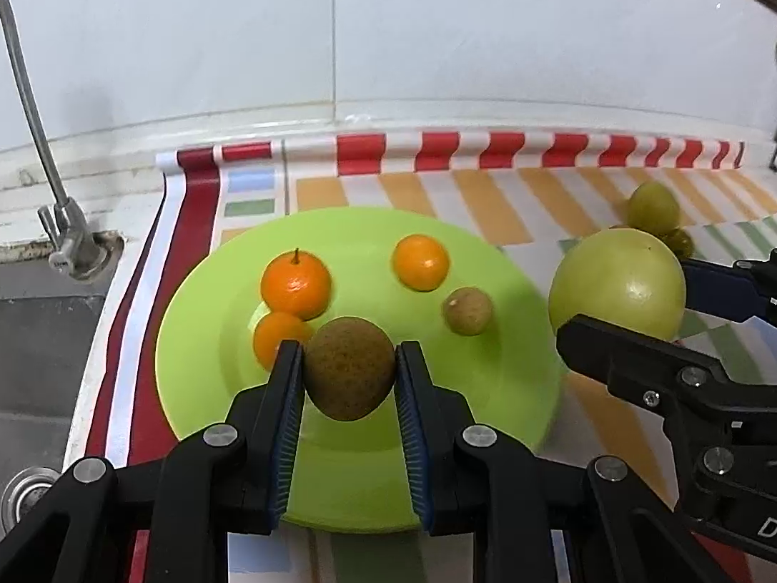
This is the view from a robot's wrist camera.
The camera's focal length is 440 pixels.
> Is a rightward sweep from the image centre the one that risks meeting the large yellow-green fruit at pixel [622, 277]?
Yes.
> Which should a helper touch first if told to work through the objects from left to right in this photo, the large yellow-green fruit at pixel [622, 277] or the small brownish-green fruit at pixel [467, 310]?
The small brownish-green fruit.
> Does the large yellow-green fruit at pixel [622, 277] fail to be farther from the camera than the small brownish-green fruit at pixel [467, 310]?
Yes.
